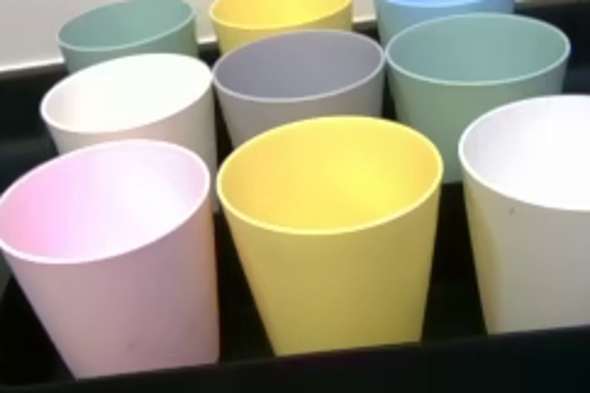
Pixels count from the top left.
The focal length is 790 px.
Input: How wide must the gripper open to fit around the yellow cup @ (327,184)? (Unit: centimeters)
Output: My estimate is 6.4 cm.
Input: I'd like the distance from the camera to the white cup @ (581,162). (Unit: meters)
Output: The white cup @ (581,162) sits about 0.286 m away.
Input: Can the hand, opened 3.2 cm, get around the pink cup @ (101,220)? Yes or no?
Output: No.
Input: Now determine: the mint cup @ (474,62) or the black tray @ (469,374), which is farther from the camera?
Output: The mint cup lies farther out.
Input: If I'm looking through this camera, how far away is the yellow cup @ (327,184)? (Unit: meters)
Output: I'd estimate 0.297 m.
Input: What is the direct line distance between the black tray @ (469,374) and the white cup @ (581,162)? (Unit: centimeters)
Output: 8.8 cm
